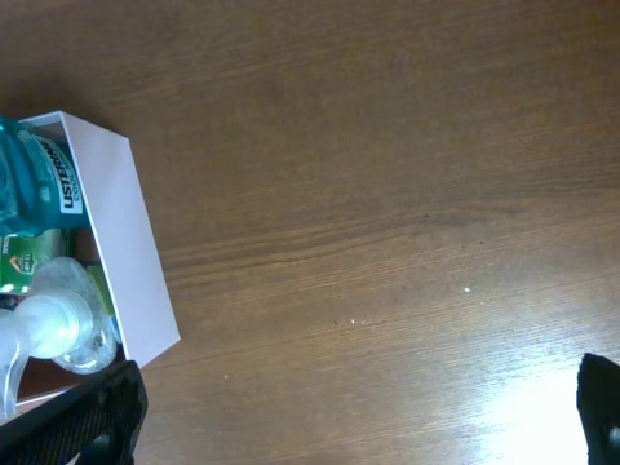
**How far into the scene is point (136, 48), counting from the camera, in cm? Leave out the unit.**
39.3

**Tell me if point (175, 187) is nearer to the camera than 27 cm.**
no

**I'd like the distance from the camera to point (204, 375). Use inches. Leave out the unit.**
15.5

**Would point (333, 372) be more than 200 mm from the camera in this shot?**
yes

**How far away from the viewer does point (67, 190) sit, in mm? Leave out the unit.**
301

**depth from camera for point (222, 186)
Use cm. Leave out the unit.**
39.0

